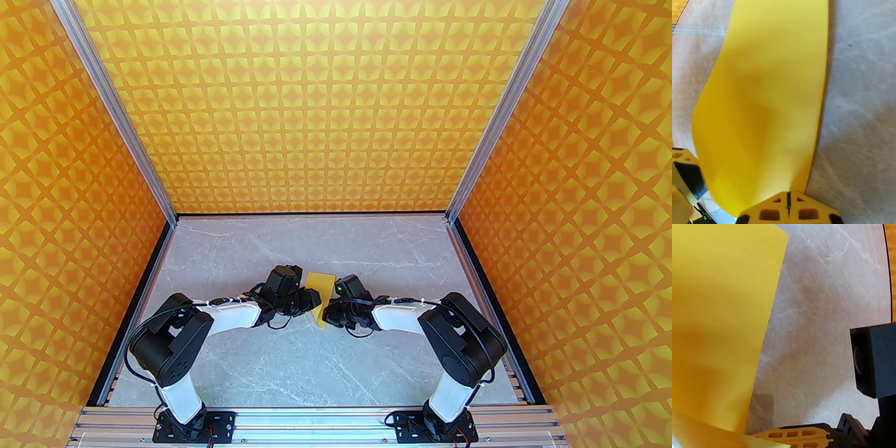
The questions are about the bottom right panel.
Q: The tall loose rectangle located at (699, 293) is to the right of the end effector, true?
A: nope
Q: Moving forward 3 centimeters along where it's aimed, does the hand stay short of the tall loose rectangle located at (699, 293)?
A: yep
